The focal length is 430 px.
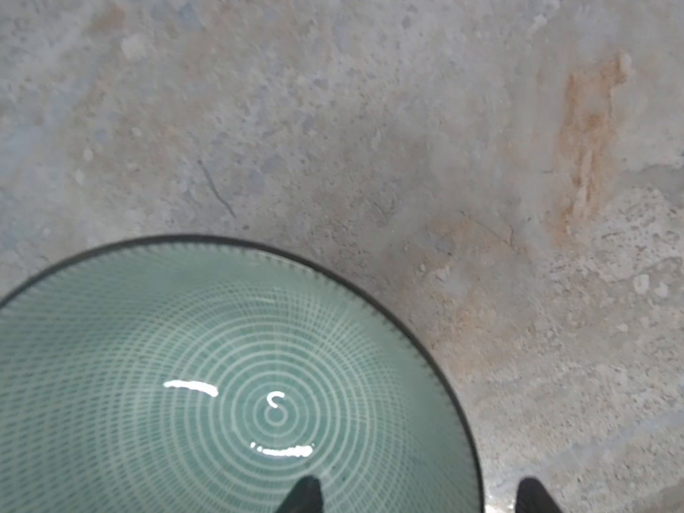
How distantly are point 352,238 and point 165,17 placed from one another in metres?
0.081

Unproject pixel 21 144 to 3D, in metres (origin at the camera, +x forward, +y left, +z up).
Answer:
(0.151, 0.094, 0.032)

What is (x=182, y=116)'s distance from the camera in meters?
0.142

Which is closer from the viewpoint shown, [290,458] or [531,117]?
[531,117]

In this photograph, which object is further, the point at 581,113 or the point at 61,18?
the point at 61,18

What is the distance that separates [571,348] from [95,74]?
6.69 inches

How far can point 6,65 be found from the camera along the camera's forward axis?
148 millimetres

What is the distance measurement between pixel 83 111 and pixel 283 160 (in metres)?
0.060

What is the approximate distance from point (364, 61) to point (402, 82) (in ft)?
0.042

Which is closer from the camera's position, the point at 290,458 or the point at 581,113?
the point at 581,113

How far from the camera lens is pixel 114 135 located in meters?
0.147

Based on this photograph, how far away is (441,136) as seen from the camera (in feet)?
0.428

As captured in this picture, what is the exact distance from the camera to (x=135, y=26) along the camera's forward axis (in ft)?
0.459

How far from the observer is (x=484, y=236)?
133 millimetres

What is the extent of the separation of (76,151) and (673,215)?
0.189 metres

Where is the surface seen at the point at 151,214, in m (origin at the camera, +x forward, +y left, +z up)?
(0.149, 0.057, 0.012)

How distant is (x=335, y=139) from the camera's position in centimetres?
13.6

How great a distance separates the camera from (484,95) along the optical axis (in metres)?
0.126

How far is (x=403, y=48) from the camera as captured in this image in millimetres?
128

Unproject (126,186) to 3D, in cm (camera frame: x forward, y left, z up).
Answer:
(14.9, 6.4, 2.0)

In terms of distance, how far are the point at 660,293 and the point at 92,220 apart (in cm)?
18.5
